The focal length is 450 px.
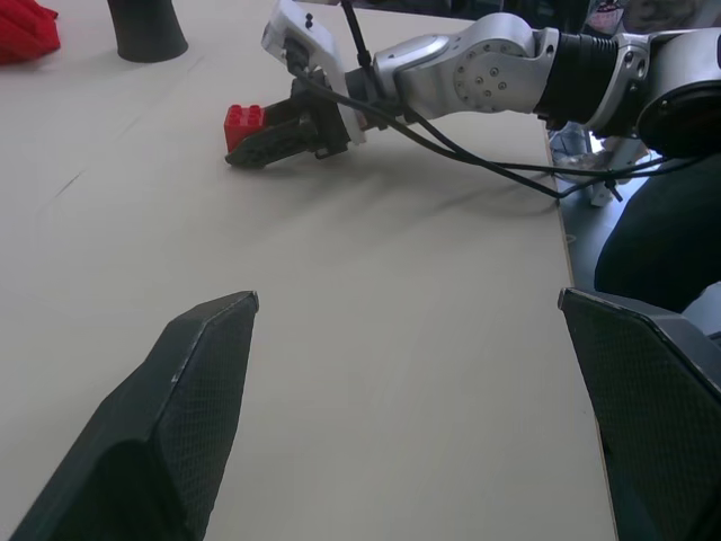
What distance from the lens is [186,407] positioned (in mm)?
64

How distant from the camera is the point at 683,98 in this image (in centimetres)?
26.8

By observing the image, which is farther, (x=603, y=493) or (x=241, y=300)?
(x=603, y=493)

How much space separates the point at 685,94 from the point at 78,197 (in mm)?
422

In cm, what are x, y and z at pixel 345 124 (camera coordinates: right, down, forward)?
(-1.2, -11.2, 33.6)

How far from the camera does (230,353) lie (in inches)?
3.28

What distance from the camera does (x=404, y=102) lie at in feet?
1.086

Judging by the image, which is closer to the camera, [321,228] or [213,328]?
[213,328]

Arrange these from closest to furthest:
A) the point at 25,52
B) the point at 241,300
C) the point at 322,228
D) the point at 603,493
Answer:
the point at 241,300, the point at 603,493, the point at 322,228, the point at 25,52

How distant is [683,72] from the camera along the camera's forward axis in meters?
0.273

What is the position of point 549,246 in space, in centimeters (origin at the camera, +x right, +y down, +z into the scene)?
(13.0, -1.8, 30.6)

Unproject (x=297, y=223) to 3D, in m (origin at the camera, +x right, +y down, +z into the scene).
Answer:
(-0.045, -0.035, 0.318)

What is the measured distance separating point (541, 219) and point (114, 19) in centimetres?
50.1

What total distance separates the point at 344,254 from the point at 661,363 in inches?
9.38

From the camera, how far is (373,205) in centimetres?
33.0

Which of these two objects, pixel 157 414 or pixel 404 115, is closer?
pixel 157 414

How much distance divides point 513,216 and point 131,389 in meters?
0.303

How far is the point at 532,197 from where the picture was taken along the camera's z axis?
338 mm

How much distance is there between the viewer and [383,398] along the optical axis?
0.749 ft

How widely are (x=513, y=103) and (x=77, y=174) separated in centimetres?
34.4

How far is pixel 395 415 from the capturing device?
0.222 metres

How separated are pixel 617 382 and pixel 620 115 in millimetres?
290

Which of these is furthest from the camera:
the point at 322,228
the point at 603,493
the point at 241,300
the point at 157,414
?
the point at 322,228
